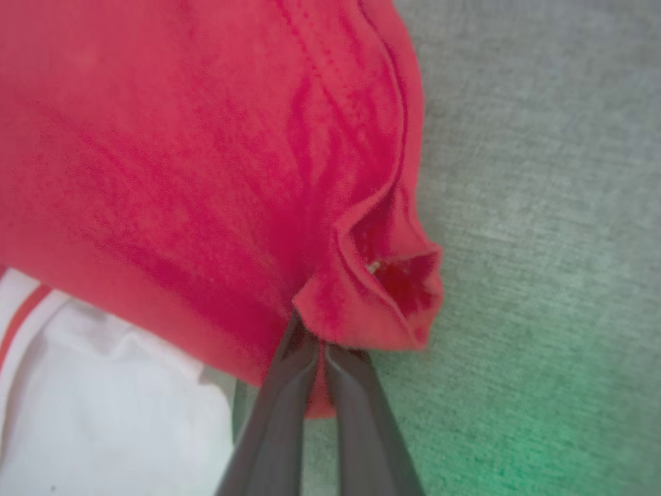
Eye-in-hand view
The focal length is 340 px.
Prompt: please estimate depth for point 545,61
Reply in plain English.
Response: Estimated at 3.4 inches.

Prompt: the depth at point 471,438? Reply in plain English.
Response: Maybe 3.6 inches.

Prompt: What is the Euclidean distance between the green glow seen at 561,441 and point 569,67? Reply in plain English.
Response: That's roughly 3.7 inches.

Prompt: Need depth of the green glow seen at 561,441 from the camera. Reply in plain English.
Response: I'd say 3.4 inches.

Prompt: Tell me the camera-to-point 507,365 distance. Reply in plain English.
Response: Maybe 3.5 inches.

